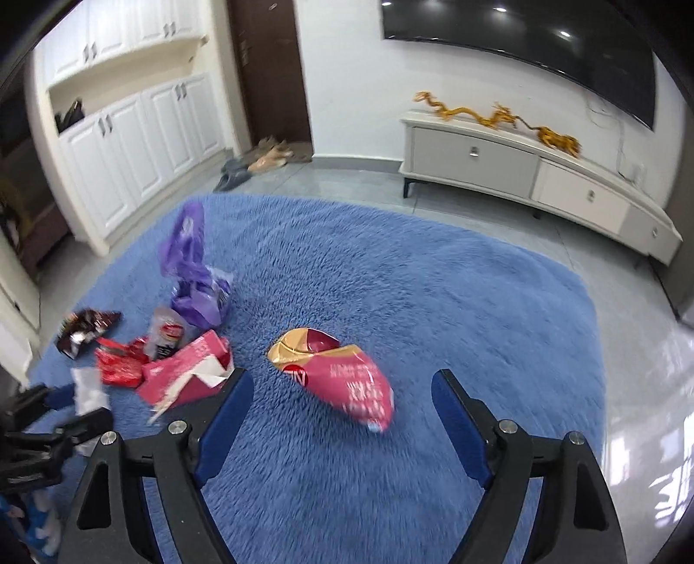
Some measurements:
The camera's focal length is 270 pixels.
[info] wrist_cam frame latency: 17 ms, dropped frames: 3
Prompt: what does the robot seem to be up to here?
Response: it looks like it's picking up crumpled wrappers from a blue surface and gathering them in a pile.

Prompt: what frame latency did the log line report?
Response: 17 ms

Prompt: Range to pixel (434, 105), in meters?
Response: 0.95

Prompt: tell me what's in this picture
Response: a gripper is open over a crumpled pink and gold wrapper on a fuzzy blue surface, with more wrappers piled to the left and a tv, a low cabinet and white cupboards in the background.

Prompt: Would pixel (295, 93) be more than 3m from the camera in this shot?
Response: no

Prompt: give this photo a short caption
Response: a gripper reaching for a crumpled wrapper in a living room.

Prompt: whether pixel (332, 487) is farther from the viewer than pixel (155, 182)
Response: no

Prompt: Find the depth of the pink packet @ (343, 378). Answer in meters.
Response: 0.13

